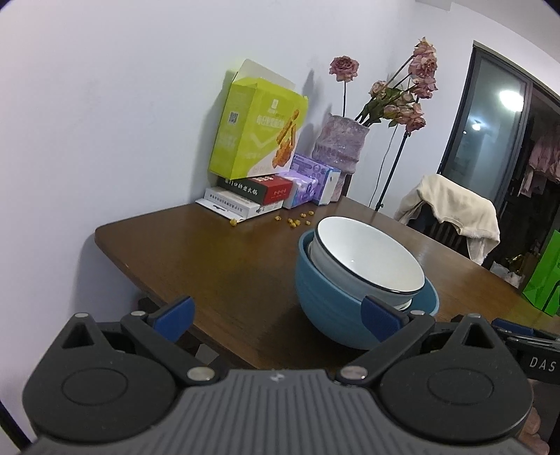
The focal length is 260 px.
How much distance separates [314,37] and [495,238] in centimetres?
150.9

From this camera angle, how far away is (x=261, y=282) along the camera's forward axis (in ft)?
0.959

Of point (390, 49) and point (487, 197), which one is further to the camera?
point (487, 197)

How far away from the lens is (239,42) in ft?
1.126

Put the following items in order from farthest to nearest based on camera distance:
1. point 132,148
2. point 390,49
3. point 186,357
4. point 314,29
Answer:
1. point 390,49
2. point 314,29
3. point 132,148
4. point 186,357

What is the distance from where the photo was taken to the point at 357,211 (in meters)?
0.764

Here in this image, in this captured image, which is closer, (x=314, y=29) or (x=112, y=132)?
(x=112, y=132)

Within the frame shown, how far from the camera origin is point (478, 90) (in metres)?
1.521

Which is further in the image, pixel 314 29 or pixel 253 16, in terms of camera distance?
pixel 314 29

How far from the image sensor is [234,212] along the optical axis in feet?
1.423

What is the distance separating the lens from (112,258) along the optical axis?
0.246 meters

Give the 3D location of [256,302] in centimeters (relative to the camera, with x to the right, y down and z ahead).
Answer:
(-2.3, 6.9, 25.6)

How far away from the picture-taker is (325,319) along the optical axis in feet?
0.669

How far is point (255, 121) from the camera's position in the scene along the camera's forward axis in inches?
15.20

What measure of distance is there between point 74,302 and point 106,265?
0.077 meters

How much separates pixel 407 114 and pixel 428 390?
0.683 meters

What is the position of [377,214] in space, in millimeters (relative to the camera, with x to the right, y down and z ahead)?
(327, -65, 826)

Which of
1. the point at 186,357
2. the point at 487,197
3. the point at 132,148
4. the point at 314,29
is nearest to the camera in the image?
the point at 186,357

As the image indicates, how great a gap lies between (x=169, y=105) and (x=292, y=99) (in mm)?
234

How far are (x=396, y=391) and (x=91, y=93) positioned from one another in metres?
0.330

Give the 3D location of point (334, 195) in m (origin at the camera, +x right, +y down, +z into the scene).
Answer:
(0.163, -0.112, 0.750)

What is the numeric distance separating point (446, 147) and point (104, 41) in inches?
90.14

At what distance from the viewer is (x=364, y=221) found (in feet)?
2.242
